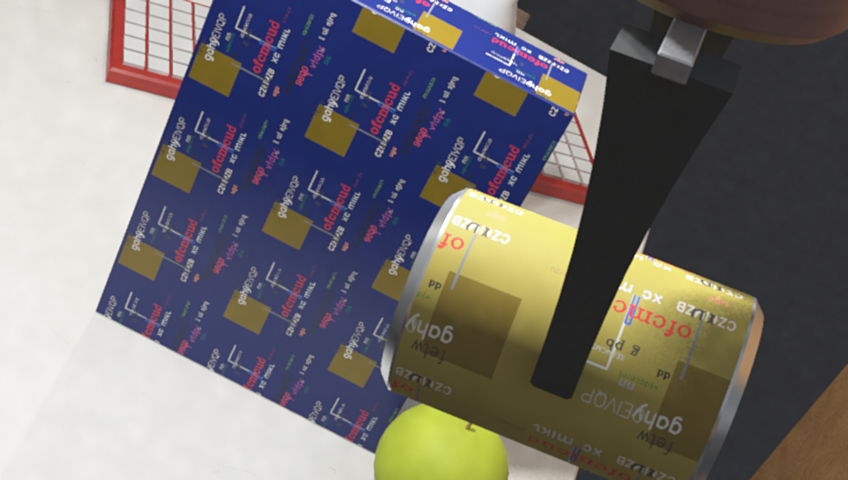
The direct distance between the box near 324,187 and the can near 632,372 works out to 0.368m.
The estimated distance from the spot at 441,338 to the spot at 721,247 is 2.434m.
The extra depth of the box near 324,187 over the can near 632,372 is 0.341m.
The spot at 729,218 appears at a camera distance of 2.900m.
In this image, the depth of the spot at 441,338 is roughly 0.436m.
